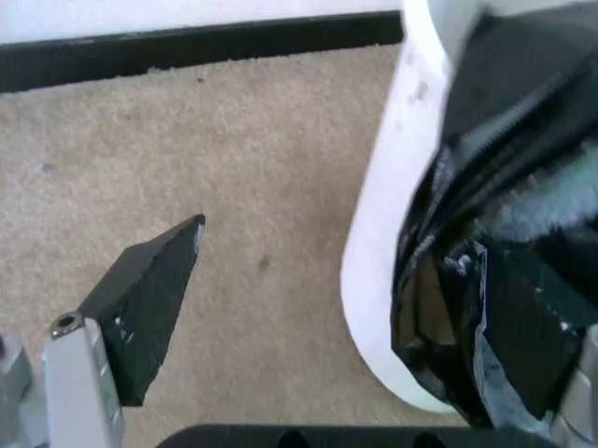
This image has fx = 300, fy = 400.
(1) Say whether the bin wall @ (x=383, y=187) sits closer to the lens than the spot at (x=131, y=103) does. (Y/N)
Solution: Y
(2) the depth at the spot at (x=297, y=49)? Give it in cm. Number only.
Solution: 57.0
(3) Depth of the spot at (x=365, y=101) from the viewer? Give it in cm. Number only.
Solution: 55.0
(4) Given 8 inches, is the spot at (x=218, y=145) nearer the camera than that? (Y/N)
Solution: N
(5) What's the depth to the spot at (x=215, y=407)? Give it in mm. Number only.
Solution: 310
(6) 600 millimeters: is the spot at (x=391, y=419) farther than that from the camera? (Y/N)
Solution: N
